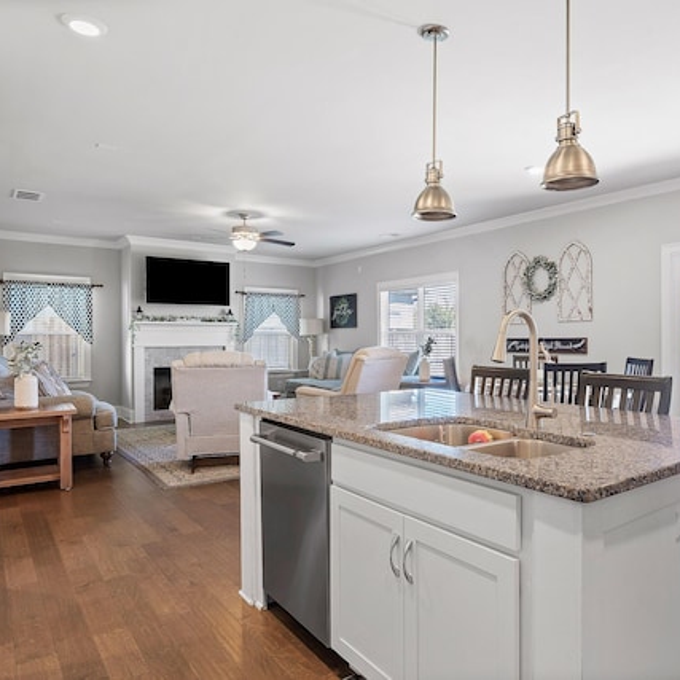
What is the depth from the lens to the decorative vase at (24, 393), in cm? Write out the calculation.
Edges: (26, 372), (26, 409)
Real span parallel to the image plane ≈ 28.4 cm
Apparent span = 409 − 372 = 37 px
Focal length ≈ 580 px
Distance from the camera = focal length × real span ÷ apparent span = 580 × 28.4 ÷ 37 = 445.2 cm
